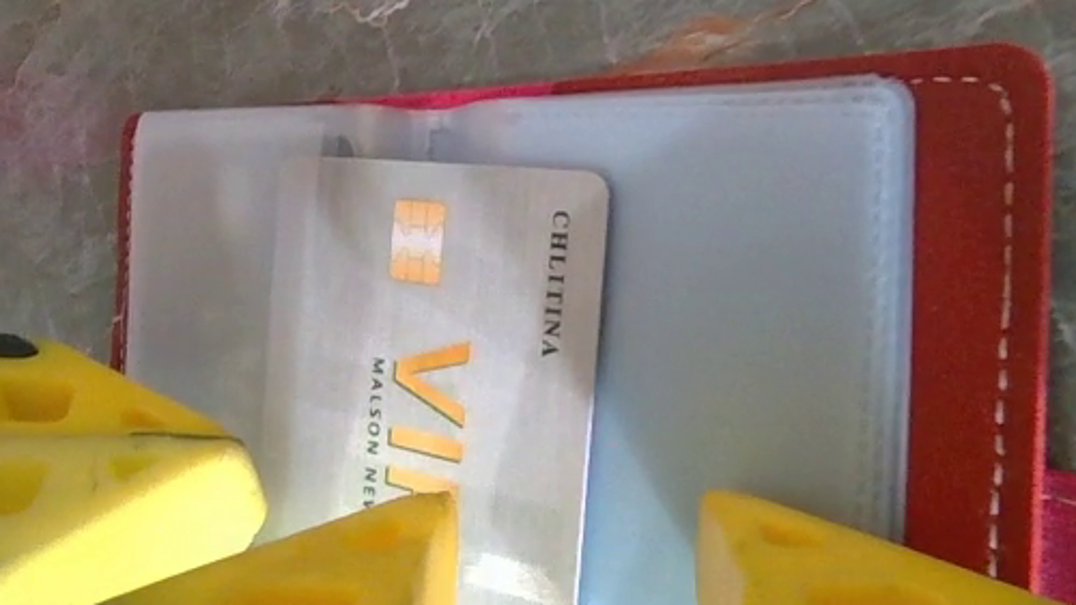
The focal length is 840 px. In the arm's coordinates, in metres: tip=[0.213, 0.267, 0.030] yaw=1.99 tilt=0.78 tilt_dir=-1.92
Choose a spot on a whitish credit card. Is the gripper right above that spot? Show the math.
Whitish credit card: at (431, 354)
Where the gripper would land: (616, 517)
Offset right in the image ≈ -0.026 m
Offset up in the image ≈ 0.018 m
Image right, in the arm's axes = (cos(yaw), sin(yaw)) = (cos(1.99), sin(1.99)) = (-0.407, 0.913)
Image up, in the arm's axes = (-sin(yaw), cos(yaw)) = (-0.913, -0.407)
Move = offset right × image right + offset up × image up = -0.026 × (-0.407, 0.913) + 0.018 × (-0.913, -0.407) = (-0.006, -0.031) m
Goal = tip + move = (0.213, 0.267) + (-0.006, -0.031) = (0.207, 0.236) m
Distance to move = √((-0.006)² + (-0.031)²) = 0.032 m
Lined up (within 0.02 m)? 0.032 ≥ 0.02, so no
